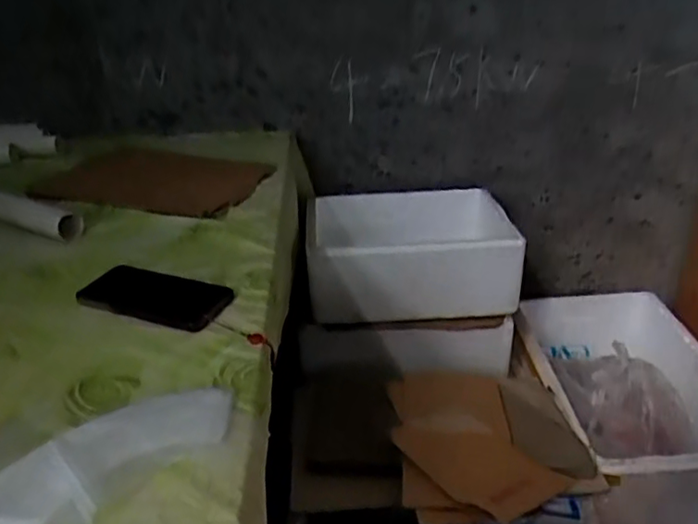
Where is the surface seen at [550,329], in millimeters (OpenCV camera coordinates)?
(483, 161, 1473)

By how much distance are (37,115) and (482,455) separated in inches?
39.17

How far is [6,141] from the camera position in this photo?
3.365 ft

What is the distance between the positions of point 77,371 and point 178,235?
0.868ft

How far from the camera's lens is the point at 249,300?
0.678m

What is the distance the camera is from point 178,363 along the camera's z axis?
0.583 m

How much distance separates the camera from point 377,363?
43.07 inches

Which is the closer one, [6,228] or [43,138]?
[6,228]

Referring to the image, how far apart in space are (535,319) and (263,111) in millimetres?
802

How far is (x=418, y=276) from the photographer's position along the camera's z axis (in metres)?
1.059

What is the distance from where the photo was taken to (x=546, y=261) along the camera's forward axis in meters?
1.525

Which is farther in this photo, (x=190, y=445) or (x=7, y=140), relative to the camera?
(x=7, y=140)

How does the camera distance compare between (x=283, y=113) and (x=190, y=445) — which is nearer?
(x=190, y=445)

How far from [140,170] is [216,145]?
0.719ft

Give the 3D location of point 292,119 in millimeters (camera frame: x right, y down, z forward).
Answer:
(-103, -261, 1127)

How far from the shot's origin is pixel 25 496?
16.78 inches

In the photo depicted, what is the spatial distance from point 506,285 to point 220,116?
60.5 centimetres

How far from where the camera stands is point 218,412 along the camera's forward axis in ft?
1.691

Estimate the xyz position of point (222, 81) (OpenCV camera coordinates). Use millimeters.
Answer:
(-223, -319, 1083)

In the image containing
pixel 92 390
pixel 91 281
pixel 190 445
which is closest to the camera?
pixel 190 445

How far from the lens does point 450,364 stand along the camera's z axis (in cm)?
113.6

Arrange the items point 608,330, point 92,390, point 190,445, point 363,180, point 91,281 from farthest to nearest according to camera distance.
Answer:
point 608,330
point 363,180
point 91,281
point 92,390
point 190,445

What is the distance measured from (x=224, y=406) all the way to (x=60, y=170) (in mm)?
664
